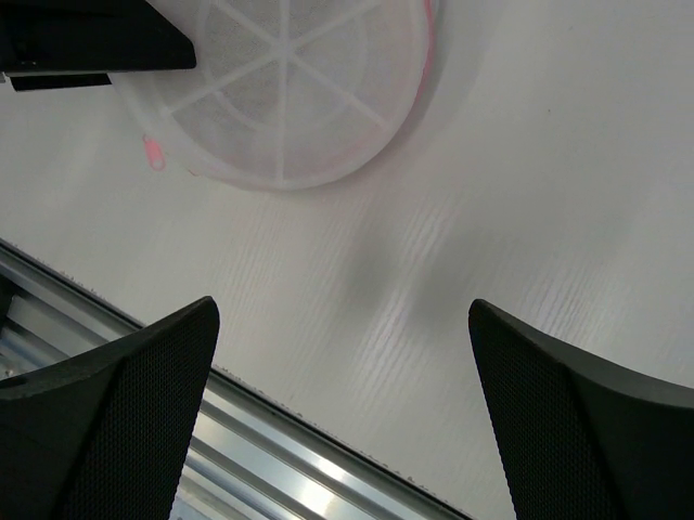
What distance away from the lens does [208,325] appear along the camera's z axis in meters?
0.138

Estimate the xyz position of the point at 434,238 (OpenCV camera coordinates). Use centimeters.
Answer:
(5.3, -1.3, 26.5)

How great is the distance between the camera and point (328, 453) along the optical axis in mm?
287

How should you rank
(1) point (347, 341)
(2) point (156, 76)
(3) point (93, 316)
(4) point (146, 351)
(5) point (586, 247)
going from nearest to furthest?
(4) point (146, 351) → (2) point (156, 76) → (5) point (586, 247) → (1) point (347, 341) → (3) point (93, 316)

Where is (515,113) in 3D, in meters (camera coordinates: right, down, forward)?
(0.099, -0.087, 0.251)

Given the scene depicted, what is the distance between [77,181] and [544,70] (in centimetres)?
34.4

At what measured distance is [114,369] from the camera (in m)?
0.085

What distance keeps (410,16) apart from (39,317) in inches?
14.23

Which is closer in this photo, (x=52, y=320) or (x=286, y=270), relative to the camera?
(x=286, y=270)

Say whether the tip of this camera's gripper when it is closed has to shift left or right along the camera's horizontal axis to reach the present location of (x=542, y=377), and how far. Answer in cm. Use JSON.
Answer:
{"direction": "right", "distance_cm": 4.6}

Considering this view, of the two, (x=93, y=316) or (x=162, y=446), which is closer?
(x=162, y=446)

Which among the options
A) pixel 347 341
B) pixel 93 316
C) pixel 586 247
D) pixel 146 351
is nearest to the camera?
pixel 146 351

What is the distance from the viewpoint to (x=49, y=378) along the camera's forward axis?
7.9 cm

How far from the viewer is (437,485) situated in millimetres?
269

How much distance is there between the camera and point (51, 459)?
6.7 cm

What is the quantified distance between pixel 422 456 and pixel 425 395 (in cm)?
4.0

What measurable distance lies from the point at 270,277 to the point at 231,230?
0.147ft

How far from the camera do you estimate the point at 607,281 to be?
24.1 cm

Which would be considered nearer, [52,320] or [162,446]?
[162,446]

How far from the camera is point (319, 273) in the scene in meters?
0.285

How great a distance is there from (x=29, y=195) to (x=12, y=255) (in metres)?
0.053

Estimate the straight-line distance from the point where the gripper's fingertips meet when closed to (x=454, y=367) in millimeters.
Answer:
143

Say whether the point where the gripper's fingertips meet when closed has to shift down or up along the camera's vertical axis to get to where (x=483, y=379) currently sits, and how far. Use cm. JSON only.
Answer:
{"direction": "down", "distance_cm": 2.0}

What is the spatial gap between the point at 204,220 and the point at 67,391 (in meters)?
0.247

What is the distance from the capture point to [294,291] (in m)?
0.290

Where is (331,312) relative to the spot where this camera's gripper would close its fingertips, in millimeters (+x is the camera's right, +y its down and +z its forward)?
(-9, 17, 134)

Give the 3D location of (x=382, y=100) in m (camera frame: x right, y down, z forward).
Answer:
(0.020, -0.097, 0.258)
